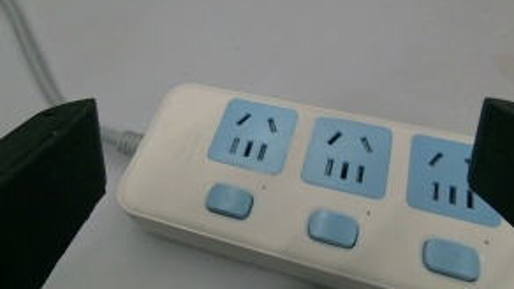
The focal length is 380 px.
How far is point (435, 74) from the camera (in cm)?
22.0
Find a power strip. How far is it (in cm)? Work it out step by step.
Pixel: (321, 192)
Edge pixels: (328, 284), (361, 117)
Span in the image = √((361 - 328)² + (284 - 117)²) = 170 px
Real span ≈ 7.2 cm
Depth = focal length × real span / span in the image = 380 × 7.2 / 170 = 16.1 cm
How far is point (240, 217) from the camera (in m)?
0.151
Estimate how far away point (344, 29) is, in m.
0.247
